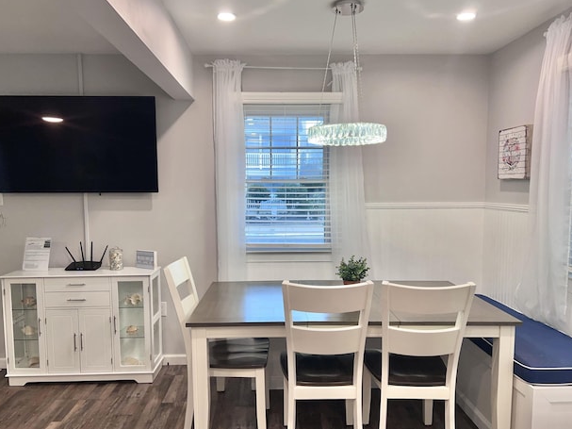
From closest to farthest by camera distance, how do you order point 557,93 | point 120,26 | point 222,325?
point 120,26 < point 222,325 < point 557,93

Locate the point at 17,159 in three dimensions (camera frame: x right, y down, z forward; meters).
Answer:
(-2.17, -0.44, 3.10)

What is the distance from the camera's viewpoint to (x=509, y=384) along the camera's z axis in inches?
81.0

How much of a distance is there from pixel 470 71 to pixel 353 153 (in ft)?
4.13

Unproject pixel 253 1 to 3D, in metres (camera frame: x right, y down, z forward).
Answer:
(-0.19, -1.27, 2.31)

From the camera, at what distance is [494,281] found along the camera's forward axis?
328 cm

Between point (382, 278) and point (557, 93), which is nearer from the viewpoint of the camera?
point (557, 93)

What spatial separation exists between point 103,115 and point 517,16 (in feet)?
10.2

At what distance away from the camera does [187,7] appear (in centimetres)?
236

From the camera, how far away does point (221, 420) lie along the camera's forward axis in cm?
251

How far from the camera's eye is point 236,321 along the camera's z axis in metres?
2.03

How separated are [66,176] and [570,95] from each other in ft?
11.8

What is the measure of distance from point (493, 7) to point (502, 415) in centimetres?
240

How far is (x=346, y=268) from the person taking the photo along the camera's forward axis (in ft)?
8.00

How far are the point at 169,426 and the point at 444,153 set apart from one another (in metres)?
2.99

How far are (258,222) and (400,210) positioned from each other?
1241mm

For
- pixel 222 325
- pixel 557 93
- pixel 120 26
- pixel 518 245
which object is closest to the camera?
pixel 120 26

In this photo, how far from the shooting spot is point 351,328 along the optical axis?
1.95 m

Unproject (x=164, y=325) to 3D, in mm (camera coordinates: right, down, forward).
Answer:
(-1060, 969, 3348)

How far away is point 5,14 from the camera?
93.8 inches

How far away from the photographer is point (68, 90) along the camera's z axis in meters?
3.17

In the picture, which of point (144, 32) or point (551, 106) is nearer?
point (144, 32)

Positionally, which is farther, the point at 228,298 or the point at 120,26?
the point at 228,298
